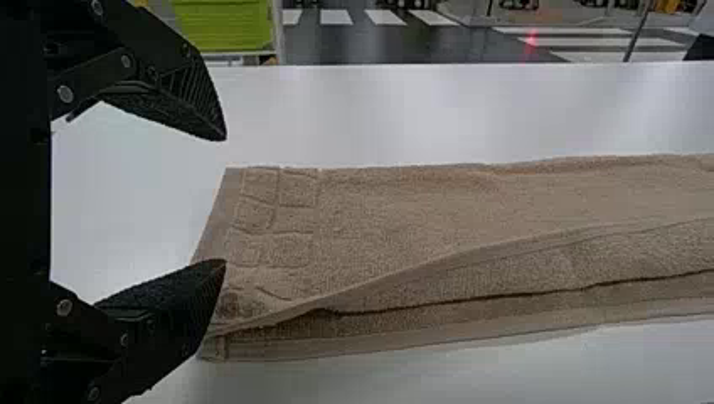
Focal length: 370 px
the spot at (342, 214) rearward offset from the spot at (325, 263) (meters): 0.04
camera range to the spot at (334, 216) (meters): 0.26
camera depth of the spot at (590, 179) (meters): 0.31
camera-to-spot at (391, 302) distance (meters): 0.20
estimated 3D distance, the spot at (342, 214) to the spot at (325, 263) (meters): 0.05
range to the spot at (489, 362) (meters): 0.18
the spot at (692, 79) observed depth (meters): 0.60
